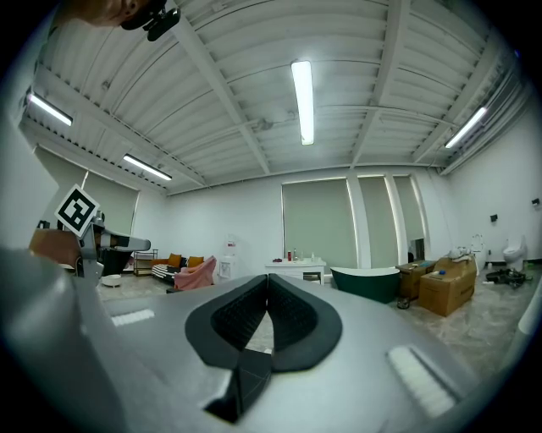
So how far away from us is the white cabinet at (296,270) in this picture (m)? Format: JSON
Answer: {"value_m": 1.88}
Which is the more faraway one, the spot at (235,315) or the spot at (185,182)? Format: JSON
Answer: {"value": "spot at (185,182)"}
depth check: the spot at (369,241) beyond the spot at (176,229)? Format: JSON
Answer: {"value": false}
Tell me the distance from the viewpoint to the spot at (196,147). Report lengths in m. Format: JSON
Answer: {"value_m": 2.06}
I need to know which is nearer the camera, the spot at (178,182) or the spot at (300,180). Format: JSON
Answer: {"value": "spot at (300,180)"}
